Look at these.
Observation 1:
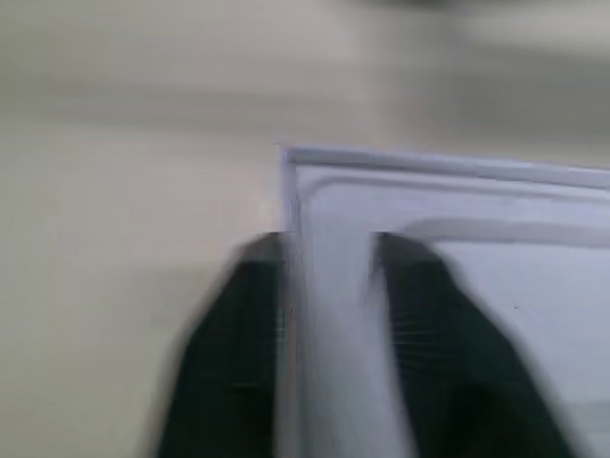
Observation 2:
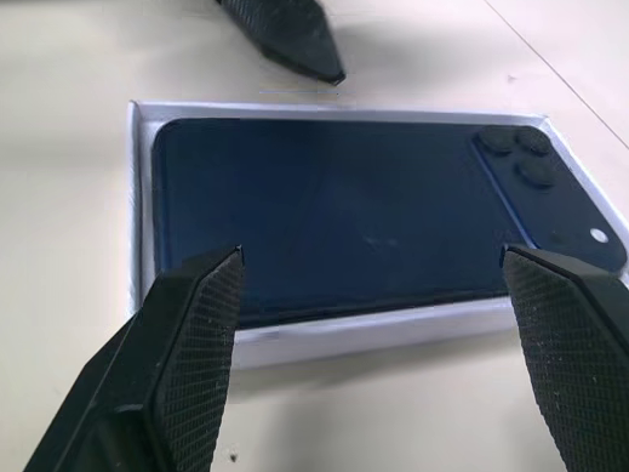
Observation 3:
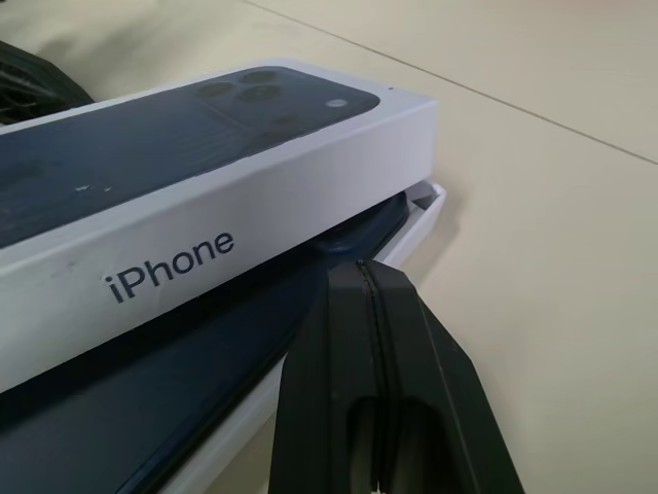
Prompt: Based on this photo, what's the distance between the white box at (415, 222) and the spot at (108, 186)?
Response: 9.4cm

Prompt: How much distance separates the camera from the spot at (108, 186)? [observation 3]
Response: 9.7cm

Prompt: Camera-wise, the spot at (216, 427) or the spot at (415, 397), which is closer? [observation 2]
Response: the spot at (216, 427)

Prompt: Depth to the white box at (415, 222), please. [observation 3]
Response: 14.0cm

